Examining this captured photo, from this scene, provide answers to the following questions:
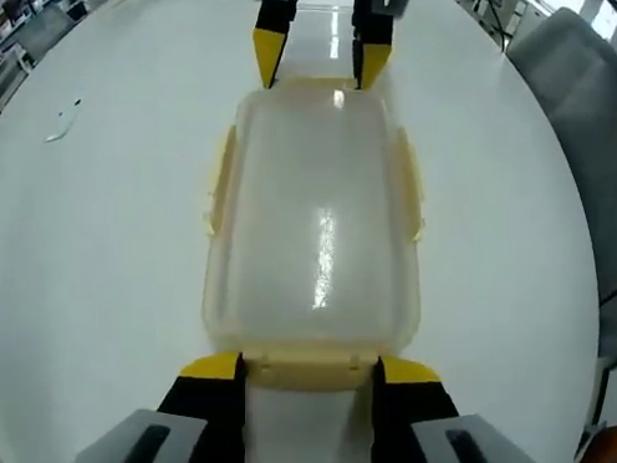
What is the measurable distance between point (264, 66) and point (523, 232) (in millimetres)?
222

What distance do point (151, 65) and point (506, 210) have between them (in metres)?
0.384

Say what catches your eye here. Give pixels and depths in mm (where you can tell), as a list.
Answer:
- white table [78, 261]
- grey chair [615, 140]
- clear plastic container [316, 218]
- yellow end latch [307, 371]: 107 mm
- small white scrap [66, 123]

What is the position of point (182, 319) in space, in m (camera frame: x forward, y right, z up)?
(0.131, -0.071, -0.049)

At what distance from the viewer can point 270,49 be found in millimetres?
142

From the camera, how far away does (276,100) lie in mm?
174

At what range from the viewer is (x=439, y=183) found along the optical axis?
16.2 centimetres

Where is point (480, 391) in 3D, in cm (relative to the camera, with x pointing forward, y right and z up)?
(11.3, 10.6, -9.8)

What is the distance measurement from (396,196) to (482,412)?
15.1 cm

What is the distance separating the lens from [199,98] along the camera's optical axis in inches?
7.53

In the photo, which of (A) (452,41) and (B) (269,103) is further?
(A) (452,41)

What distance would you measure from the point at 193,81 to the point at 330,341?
0.243m

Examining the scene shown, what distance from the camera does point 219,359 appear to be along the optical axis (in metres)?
0.096

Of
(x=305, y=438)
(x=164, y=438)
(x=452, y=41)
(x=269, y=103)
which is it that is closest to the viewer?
(x=164, y=438)

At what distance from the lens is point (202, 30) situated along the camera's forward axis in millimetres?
246

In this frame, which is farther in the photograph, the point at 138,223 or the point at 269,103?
the point at 269,103

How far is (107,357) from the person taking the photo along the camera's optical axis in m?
0.119

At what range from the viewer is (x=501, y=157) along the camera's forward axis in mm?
174
